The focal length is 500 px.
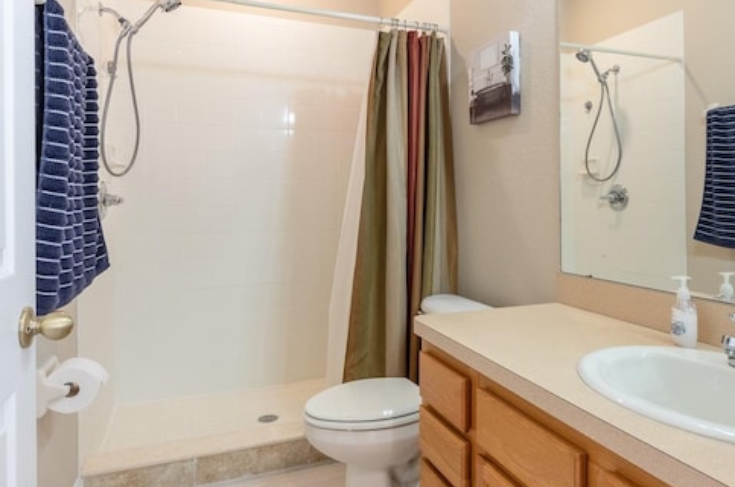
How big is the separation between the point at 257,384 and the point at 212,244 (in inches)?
33.3

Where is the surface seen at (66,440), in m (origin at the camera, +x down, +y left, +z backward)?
(0.66, 1.00, -1.72)

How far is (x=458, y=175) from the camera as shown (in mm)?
2238

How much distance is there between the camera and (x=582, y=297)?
1.52 m

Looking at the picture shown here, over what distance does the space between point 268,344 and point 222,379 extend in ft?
1.03

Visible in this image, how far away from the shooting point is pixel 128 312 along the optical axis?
2.73 meters

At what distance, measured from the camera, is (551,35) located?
1.67 m

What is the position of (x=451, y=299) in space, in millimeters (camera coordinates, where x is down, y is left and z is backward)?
(226, -340, -1999)

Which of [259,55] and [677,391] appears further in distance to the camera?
[259,55]

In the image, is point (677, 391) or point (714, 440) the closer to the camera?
point (714, 440)

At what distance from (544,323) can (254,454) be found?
139 cm

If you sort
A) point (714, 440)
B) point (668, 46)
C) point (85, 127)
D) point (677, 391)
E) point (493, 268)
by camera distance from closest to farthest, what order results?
point (714, 440) < point (677, 391) < point (668, 46) < point (85, 127) < point (493, 268)

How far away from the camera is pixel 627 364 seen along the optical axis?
1.02m

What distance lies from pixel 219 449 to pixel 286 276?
1.13 metres

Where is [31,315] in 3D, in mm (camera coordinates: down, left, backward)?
(114, 518, -815)

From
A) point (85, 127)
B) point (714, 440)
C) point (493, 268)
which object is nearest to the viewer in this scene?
point (714, 440)

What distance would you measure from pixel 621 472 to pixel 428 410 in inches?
27.0

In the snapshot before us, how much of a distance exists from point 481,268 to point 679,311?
1.01 metres

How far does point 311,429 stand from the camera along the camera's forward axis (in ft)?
5.67

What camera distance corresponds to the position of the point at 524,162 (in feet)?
5.94

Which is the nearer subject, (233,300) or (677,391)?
(677,391)

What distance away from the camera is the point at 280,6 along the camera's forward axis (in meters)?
2.19

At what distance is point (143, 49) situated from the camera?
273 centimetres
